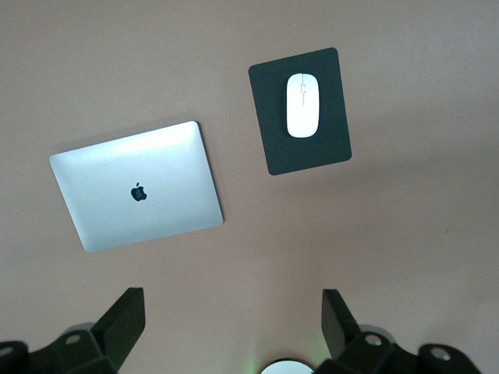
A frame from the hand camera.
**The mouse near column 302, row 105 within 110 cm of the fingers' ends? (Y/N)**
Y

